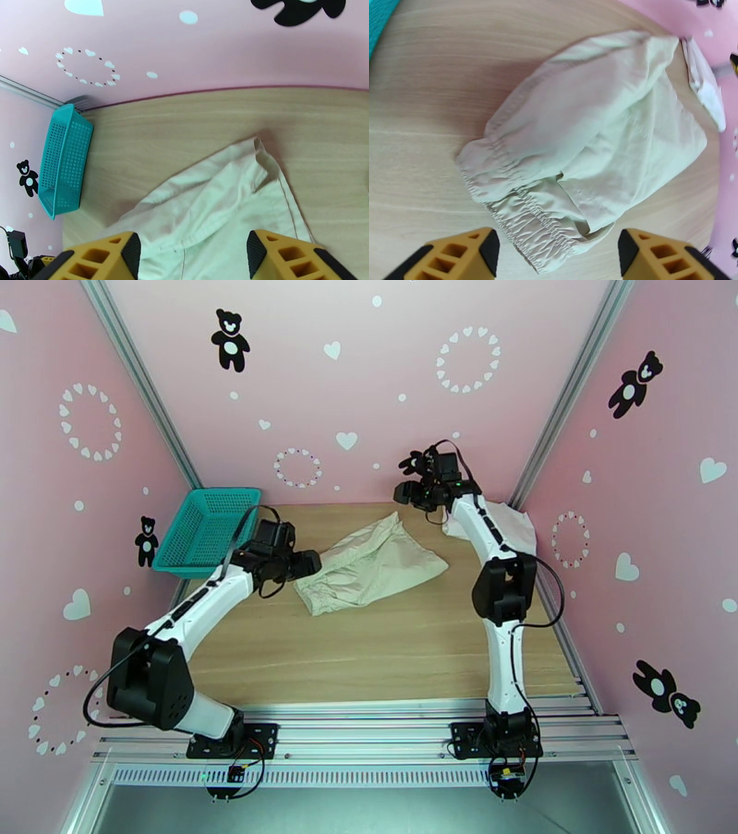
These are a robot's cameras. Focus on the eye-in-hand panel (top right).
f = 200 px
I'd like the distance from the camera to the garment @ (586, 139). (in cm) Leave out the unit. 19.9
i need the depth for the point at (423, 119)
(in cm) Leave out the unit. 18.6
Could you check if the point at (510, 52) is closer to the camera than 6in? No.
